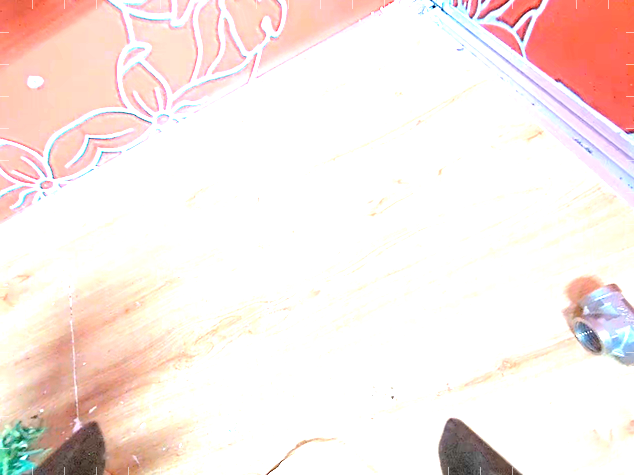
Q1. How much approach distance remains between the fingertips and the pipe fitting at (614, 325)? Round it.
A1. 12 centimeters

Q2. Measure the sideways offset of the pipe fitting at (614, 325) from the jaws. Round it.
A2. 22 centimeters right

